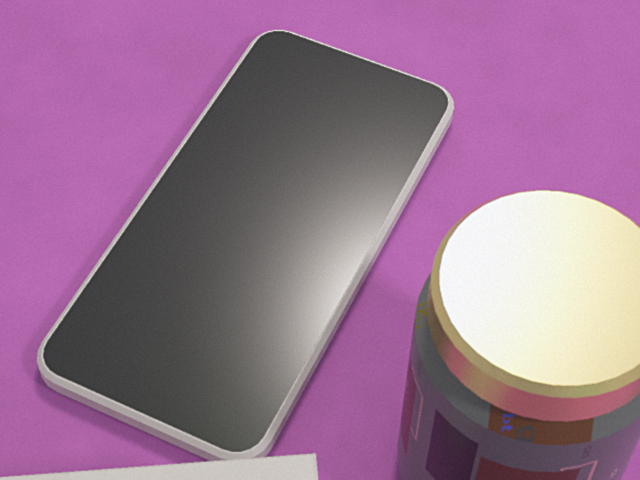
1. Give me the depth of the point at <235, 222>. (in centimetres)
42.3
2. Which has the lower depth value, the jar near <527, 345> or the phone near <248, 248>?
jar
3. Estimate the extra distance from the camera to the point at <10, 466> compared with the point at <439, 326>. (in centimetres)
7.7
